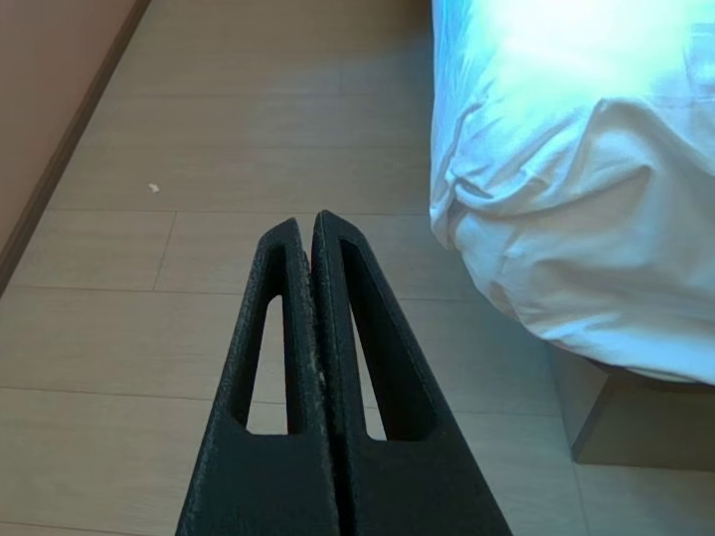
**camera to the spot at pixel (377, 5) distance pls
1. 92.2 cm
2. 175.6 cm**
2. 175.6 cm

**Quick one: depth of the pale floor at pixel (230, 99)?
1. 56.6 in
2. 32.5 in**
1. 56.6 in

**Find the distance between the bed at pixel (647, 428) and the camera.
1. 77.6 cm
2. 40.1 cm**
1. 77.6 cm

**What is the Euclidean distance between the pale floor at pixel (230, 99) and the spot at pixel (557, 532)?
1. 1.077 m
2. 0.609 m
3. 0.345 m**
1. 1.077 m

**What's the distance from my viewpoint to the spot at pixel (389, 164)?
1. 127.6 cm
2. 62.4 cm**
1. 127.6 cm

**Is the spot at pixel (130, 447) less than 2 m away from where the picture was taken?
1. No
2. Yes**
2. Yes

